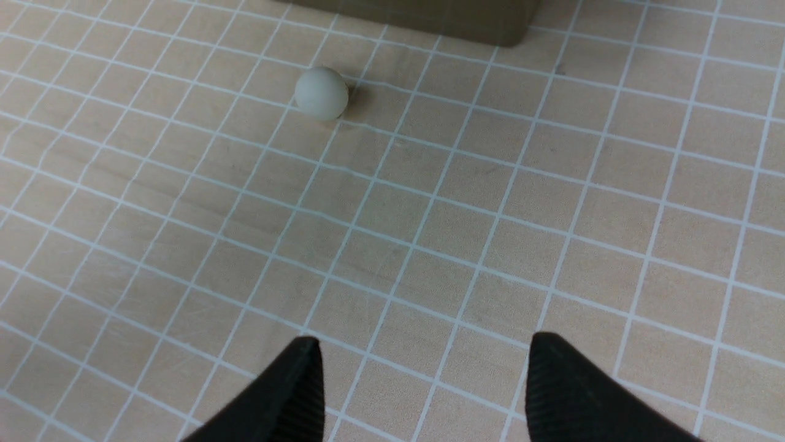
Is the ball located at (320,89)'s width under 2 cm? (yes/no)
no
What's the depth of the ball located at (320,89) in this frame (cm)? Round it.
40 cm
